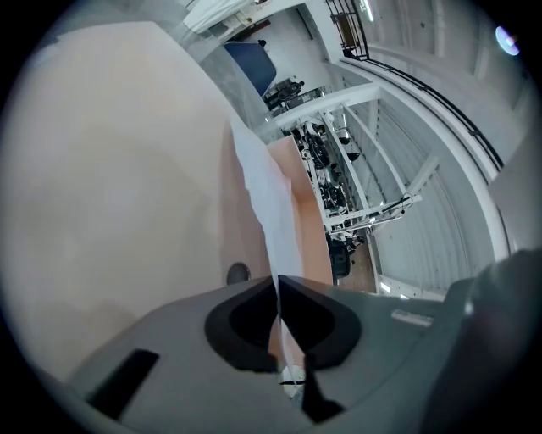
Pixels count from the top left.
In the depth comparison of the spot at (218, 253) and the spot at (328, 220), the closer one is the spot at (218, 253).
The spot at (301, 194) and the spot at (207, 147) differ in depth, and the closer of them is the spot at (207, 147).
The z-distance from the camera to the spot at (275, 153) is 246 mm.
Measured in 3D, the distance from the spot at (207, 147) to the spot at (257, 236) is 115 mm.
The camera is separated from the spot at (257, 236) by 154 mm.
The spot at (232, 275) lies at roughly 106 mm from the camera.
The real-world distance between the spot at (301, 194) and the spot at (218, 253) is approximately 281 mm.
